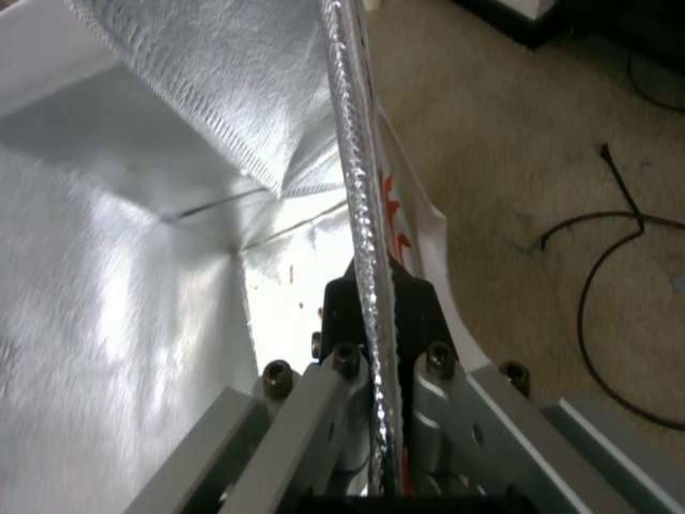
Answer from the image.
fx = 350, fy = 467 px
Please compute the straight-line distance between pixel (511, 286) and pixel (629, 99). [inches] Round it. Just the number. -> 18
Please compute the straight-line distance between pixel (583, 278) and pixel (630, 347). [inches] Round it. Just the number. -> 4
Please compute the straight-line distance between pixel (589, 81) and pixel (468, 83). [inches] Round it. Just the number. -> 10
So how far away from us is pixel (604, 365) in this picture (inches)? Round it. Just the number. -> 20
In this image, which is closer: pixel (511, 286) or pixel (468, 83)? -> pixel (511, 286)
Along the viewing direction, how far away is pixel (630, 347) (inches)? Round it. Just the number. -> 20
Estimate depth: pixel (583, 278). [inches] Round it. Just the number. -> 23
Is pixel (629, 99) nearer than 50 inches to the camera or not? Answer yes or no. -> Yes
